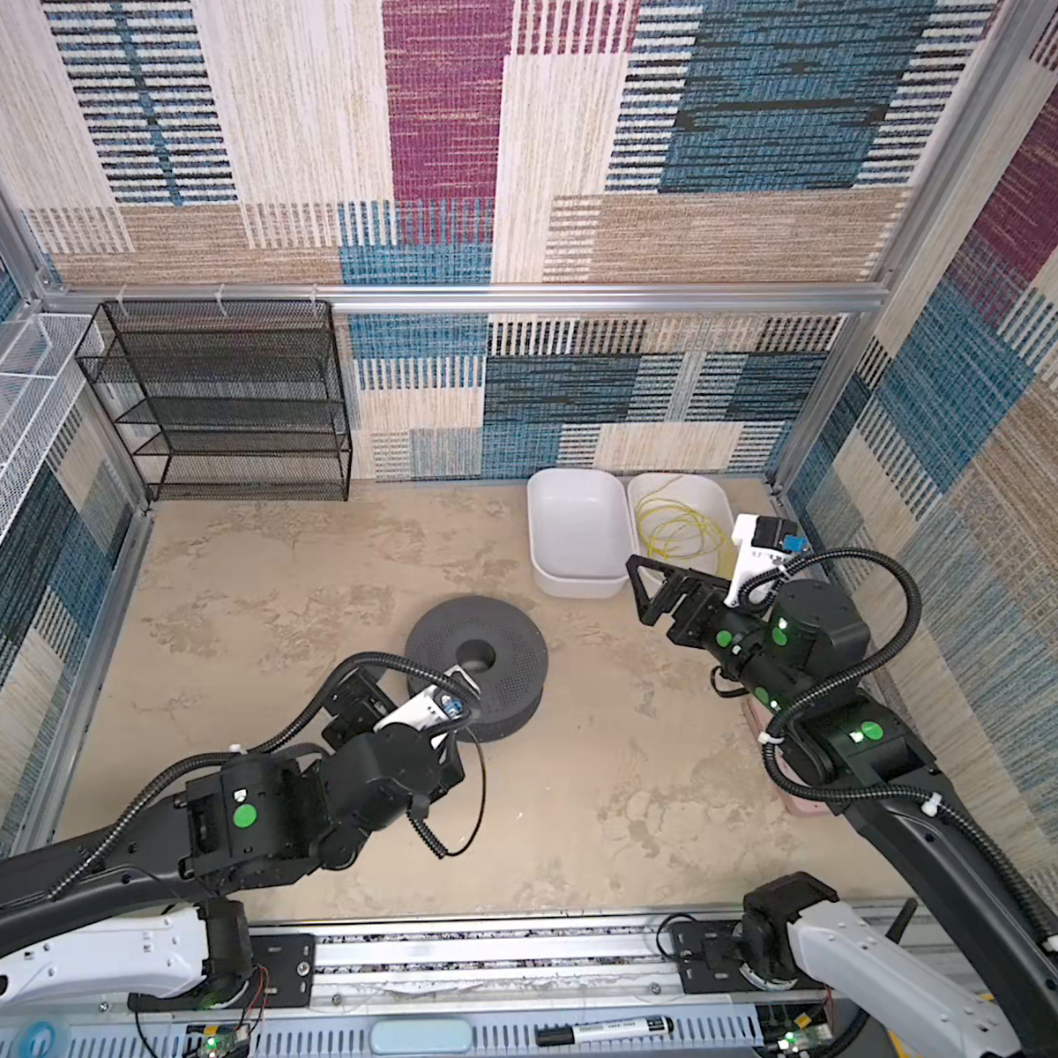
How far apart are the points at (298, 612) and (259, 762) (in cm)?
58.2
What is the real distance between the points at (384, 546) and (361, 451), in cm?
19.3
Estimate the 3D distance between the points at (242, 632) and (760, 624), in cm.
73.8
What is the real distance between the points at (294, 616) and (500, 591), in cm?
33.0
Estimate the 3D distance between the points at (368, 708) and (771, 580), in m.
0.386
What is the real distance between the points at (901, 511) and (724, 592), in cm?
52.8
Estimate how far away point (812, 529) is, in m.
1.198
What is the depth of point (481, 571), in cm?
110.6
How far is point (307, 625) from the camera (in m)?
1.042
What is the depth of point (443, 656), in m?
0.933
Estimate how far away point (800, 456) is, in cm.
122.1
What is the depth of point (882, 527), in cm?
101.2
